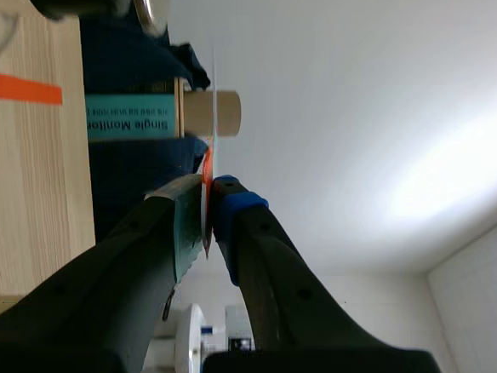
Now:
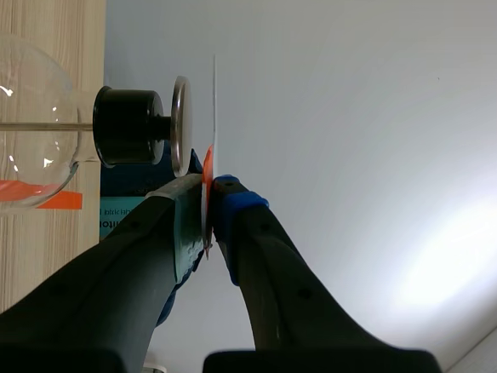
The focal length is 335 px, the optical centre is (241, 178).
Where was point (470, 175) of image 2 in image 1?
[492, 83]
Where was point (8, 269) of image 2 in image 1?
out of view
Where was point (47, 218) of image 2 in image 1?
[17, 112]
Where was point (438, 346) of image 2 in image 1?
[425, 251]
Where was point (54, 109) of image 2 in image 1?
out of view
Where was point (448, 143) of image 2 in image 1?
[475, 46]
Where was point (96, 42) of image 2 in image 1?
out of view
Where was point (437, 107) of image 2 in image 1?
[472, 1]
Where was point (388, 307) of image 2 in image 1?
[383, 216]
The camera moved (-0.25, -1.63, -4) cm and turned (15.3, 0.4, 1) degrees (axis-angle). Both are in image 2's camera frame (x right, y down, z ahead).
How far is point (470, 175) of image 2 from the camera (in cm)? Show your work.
Same point in image 1: (492, 83)
Lens distortion: small
With the camera's turn undone = (492, 83) rotated by (-15.3, -0.4, -1) degrees = (478, 171)
Shift in x = 478 - 470 = 8 px, too small to triangulate
Depth ~ 112.6 cm
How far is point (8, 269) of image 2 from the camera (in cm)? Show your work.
Same point in image 1: out of view, so can't triangulate
Depth ~ 26.2 cm
